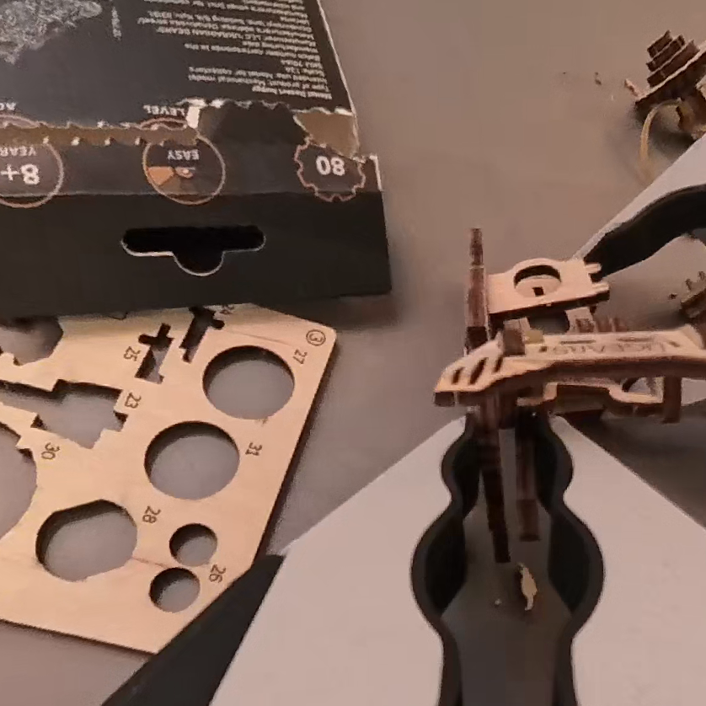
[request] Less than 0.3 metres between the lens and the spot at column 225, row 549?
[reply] Yes
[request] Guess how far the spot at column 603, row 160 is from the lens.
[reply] 0.247 metres
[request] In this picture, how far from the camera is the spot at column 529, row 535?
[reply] 0.135 metres
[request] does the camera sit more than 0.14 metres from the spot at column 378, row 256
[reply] Yes
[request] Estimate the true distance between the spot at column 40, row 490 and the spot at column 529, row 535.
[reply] 0.105 metres
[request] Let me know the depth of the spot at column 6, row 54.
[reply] 0.199 metres
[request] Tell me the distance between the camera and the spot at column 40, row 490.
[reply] 0.162 metres
